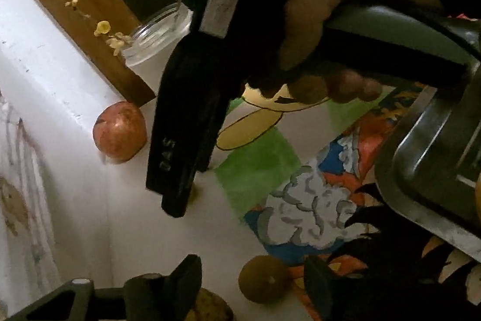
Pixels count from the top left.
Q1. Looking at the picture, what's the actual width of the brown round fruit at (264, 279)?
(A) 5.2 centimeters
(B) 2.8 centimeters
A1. B

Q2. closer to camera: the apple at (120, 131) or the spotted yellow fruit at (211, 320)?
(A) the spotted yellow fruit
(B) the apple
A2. A

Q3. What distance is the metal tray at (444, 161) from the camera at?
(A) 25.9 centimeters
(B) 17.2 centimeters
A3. B

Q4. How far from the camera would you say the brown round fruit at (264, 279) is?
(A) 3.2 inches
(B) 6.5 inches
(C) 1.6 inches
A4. B

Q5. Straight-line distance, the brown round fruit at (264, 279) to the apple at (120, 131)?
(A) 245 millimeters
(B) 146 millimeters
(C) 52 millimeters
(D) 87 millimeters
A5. A

